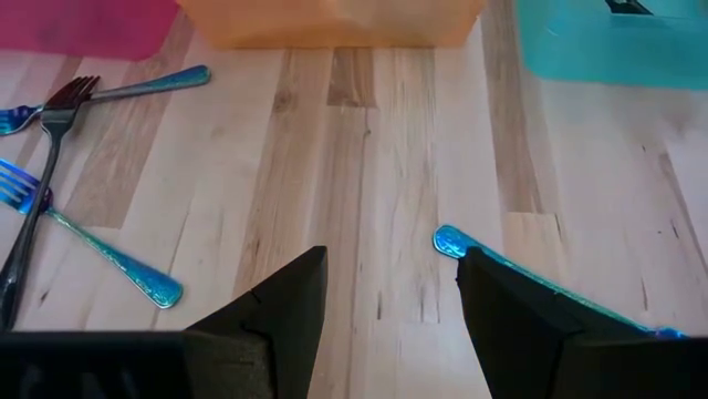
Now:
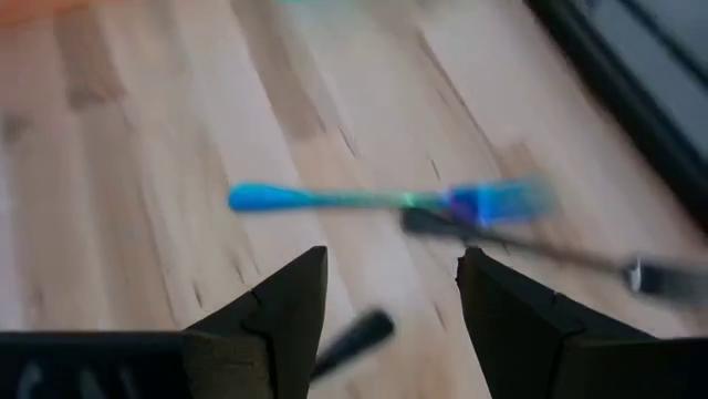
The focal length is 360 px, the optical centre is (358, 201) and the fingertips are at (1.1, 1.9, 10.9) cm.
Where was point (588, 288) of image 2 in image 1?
out of view
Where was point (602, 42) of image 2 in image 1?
out of view
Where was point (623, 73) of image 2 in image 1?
out of view
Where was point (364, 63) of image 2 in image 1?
[597, 160]
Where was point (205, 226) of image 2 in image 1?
[405, 248]
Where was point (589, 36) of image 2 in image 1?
out of view
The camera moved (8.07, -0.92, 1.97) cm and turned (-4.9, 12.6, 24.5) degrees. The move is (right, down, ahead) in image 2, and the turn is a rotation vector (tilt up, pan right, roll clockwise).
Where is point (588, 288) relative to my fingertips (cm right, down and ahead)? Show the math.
Match in image 1: out of view, so can't triangulate
Depth: about 21.5 cm
Right of the camera: about 13.9 cm
Down from the camera: about 5.2 cm
Offset = (right, down, depth) - fingertips = (13.9, 5.2, 21.5) - (1.1, 1.9, 10.9) = (12.8, 3.3, 10.6) cm
Would the fingertips close on that exact spot? no
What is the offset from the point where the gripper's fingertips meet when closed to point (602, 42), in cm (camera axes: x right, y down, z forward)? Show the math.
Match in image 1: out of view, so can't triangulate
Depth: about 26.1 cm
Right of the camera: about 18.0 cm
Down from the camera: about -11.7 cm
Offset = (right, down, depth) - fingertips = (18.0, -11.7, 26.1) - (1.1, 1.9, 10.9) = (16.9, -13.6, 15.2) cm
Would the fingertips close on that exact spot? no
